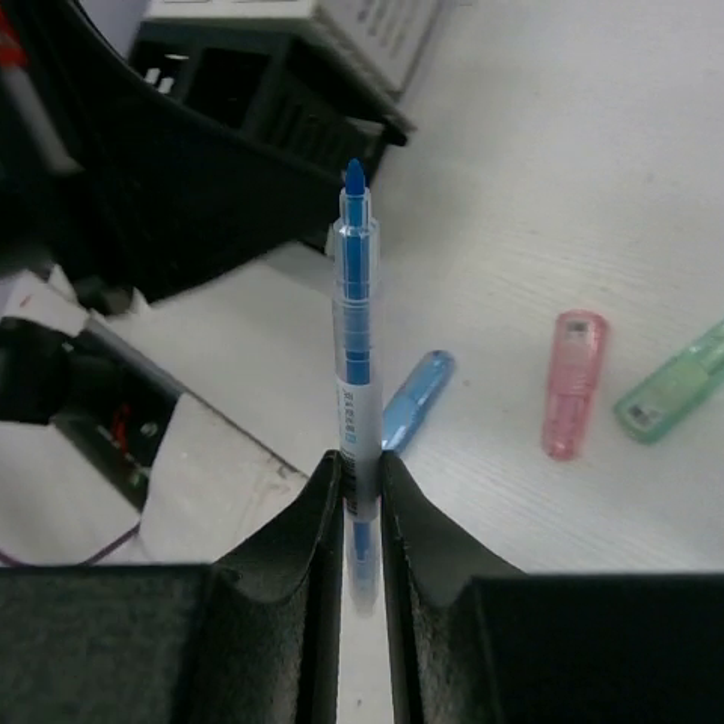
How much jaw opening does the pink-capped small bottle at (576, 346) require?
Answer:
Approximately 0.025 m
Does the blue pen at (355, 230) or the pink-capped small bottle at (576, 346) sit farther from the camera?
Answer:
The pink-capped small bottle
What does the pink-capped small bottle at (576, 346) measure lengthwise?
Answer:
Approximately 0.085 m
